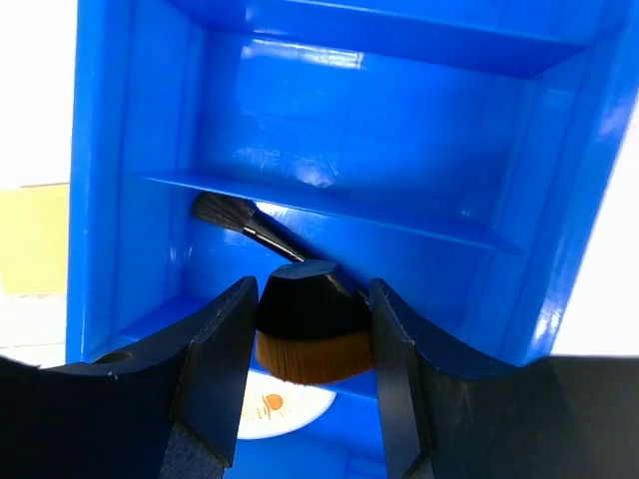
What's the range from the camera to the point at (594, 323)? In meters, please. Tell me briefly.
Along the camera's viewing axis, the point at (594, 323) is 0.221 meters out.
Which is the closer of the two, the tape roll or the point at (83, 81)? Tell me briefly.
I can't spot any tape roll.
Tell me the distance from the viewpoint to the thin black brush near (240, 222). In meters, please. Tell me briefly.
The depth of the thin black brush near (240, 222) is 0.229 meters.
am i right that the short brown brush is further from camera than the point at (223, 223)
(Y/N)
N
